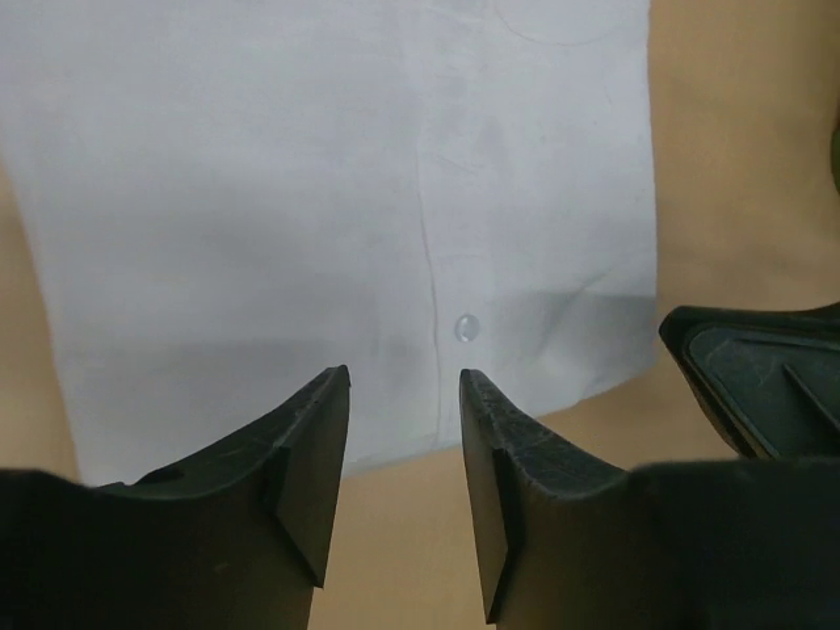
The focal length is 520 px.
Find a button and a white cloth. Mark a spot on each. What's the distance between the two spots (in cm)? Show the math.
Button: at (467, 327), depth ≈ 22.9 cm
White cloth: at (272, 190), depth ≈ 18.6 cm
Gap in the image plane ≈ 9.0 cm
Depth gap = 22.9 − 18.6 = 4.3 cm
Distance = √(gap in the image plane² + depth gap²) = √(9.0² + 4.3²) = 10.0 cm
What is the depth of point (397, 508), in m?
0.242
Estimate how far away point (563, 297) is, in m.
0.255
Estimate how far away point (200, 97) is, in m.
0.171
